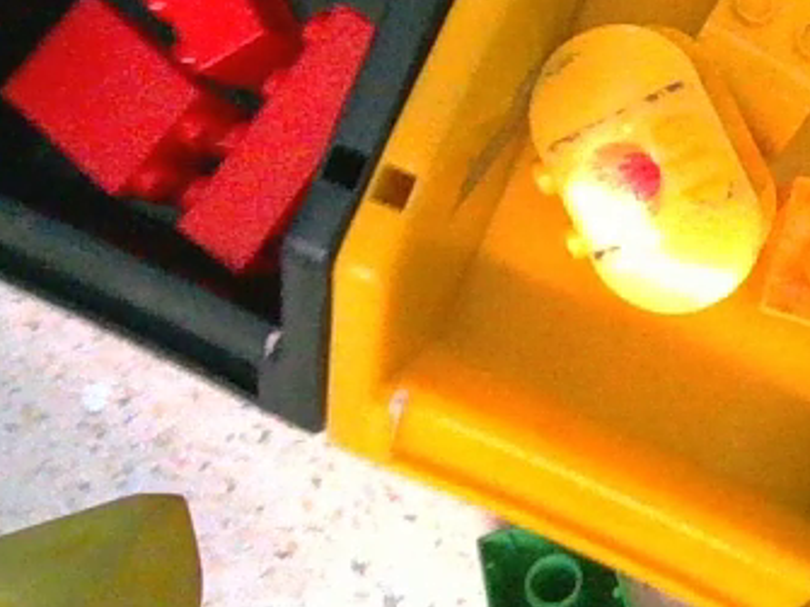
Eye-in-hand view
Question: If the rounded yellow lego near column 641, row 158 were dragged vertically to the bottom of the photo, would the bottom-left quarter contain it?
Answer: no

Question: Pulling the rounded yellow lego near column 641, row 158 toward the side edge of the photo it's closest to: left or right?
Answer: right

